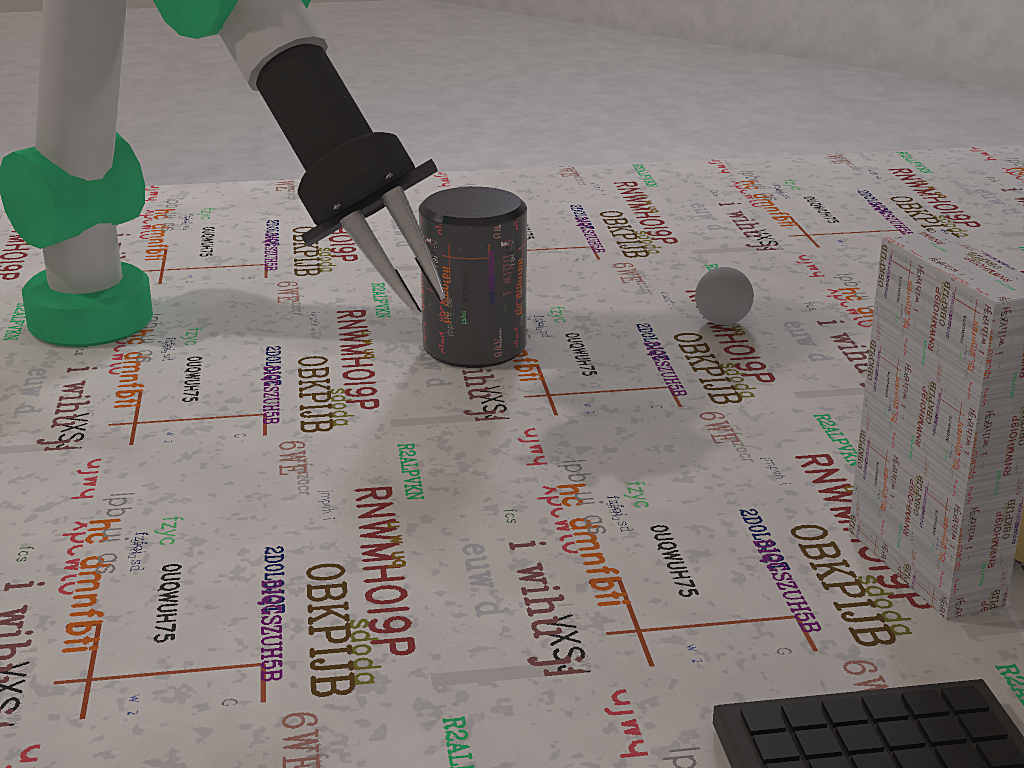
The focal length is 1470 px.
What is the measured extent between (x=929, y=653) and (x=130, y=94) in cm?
371.0

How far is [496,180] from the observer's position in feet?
4.588

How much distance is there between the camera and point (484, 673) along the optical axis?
2.345 feet

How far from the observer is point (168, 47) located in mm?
4591

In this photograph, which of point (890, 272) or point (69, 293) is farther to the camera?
point (69, 293)

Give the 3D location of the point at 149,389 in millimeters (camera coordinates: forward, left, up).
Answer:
(996, 245, -4)

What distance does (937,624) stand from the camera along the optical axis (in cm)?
75.1

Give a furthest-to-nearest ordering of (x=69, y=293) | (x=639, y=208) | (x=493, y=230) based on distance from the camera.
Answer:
(x=639, y=208) → (x=69, y=293) → (x=493, y=230)

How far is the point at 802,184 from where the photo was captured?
138.6 centimetres

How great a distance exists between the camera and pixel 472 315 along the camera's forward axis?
100.3 cm

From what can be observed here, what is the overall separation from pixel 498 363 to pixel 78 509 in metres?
0.309

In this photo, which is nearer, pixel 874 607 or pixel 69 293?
pixel 874 607

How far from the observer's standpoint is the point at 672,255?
1220mm

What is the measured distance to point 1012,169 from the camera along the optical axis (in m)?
1.426

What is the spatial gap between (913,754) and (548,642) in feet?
0.616

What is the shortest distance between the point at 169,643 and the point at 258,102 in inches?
135.21

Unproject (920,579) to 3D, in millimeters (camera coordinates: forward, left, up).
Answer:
(769, -213, -102)
